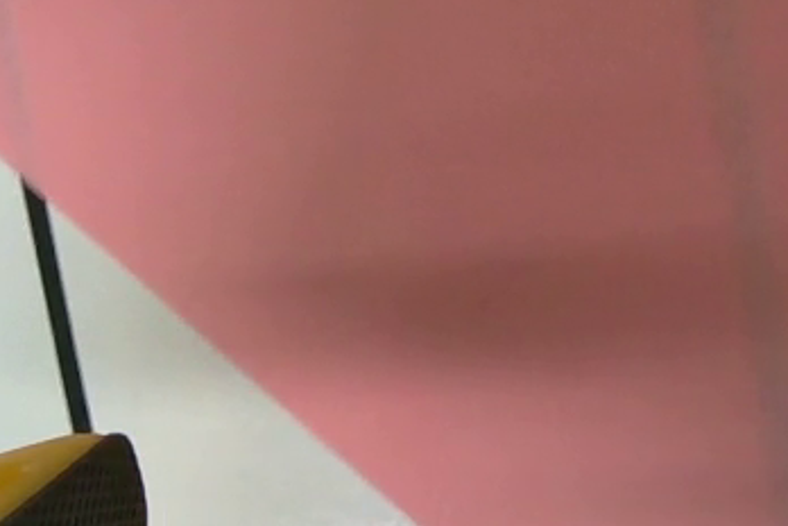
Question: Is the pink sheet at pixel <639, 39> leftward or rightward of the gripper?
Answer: Looks like right.

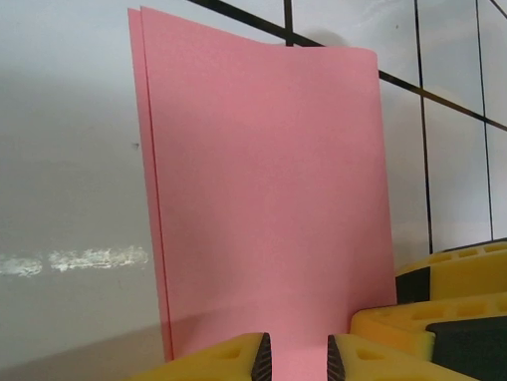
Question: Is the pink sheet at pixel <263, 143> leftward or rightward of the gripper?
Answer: Looks like left.

